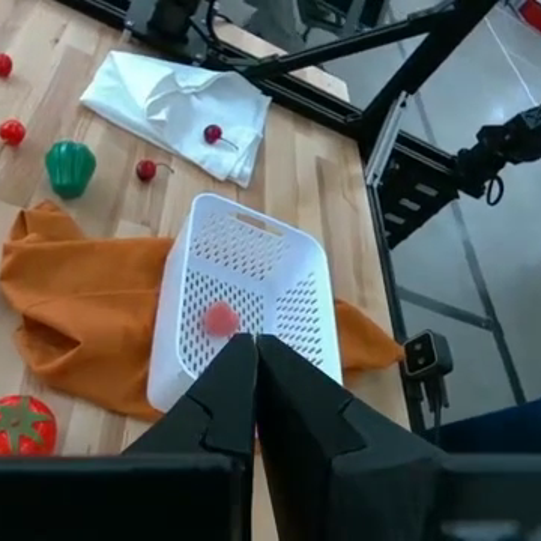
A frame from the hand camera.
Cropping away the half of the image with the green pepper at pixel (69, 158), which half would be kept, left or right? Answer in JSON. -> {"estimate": "right"}
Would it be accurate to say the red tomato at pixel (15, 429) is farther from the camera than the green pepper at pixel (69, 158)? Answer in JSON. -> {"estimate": "no"}
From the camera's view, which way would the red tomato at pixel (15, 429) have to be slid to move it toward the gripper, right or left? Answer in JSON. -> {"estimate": "right"}
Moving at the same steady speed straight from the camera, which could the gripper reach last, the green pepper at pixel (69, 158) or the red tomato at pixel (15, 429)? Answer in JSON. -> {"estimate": "the green pepper"}
